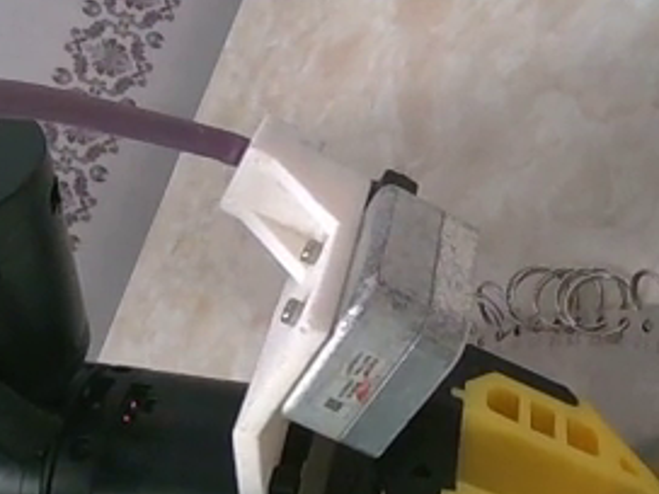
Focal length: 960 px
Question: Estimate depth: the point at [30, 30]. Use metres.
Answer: About 0.744 metres.

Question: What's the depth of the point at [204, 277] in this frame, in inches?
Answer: Estimated at 24.2 inches.

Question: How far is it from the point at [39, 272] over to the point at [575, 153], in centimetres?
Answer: I'd say 21.4 centimetres.

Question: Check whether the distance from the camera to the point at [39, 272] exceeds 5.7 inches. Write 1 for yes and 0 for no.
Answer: 1

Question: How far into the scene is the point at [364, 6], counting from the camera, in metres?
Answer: Around 0.560 metres.

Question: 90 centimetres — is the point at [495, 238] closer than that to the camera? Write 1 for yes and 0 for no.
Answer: 1

